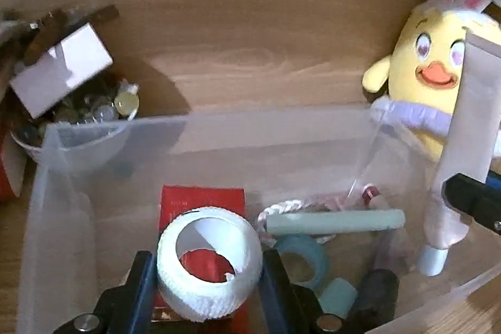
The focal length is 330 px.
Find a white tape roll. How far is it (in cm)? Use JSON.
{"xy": [219, 231], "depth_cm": 12.4}
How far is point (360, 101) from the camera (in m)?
0.40
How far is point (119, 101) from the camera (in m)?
0.25
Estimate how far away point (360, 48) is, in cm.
34.6
